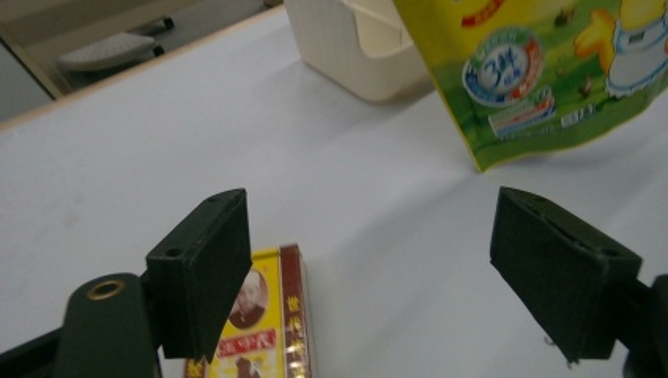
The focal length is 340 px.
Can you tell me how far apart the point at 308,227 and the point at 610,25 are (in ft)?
0.655

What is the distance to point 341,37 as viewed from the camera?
0.269 m

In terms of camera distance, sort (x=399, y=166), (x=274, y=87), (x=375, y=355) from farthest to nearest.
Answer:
(x=274, y=87), (x=399, y=166), (x=375, y=355)

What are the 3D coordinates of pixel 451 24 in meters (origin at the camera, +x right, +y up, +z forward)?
(0.059, 0.083, 0.172)

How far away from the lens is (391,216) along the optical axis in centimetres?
22.6

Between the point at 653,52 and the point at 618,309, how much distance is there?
0.192m

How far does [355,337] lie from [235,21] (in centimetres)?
202.6

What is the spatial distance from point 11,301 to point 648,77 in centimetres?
40.1

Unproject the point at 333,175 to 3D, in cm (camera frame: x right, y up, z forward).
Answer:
(-0.1, 1.0, 25.6)

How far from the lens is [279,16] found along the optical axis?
0.445 m

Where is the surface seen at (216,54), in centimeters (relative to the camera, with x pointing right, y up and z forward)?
(-13.8, 15.8, 39.8)

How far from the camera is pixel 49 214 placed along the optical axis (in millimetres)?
260

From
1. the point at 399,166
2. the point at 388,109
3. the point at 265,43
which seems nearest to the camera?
the point at 399,166

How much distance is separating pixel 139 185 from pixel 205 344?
0.787 feet

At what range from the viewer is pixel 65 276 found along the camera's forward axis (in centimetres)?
22.3

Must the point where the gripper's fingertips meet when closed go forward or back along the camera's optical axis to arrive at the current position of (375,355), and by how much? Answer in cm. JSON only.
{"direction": "forward", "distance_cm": 5.9}

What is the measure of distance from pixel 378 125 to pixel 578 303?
0.769 feet

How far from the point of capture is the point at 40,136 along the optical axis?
32.8 centimetres

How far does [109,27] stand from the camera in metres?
1.163

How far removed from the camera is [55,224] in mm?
253

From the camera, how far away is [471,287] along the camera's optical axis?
0.623 ft

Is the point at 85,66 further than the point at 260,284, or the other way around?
the point at 85,66

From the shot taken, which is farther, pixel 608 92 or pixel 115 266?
pixel 115 266

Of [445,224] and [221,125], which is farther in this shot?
[221,125]

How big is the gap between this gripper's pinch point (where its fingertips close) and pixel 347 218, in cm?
11.6

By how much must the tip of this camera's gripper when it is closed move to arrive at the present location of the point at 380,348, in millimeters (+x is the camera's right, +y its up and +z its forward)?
(14, -74, 61)

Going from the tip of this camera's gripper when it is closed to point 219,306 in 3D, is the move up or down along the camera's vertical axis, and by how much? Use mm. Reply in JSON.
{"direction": "down", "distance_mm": 20}
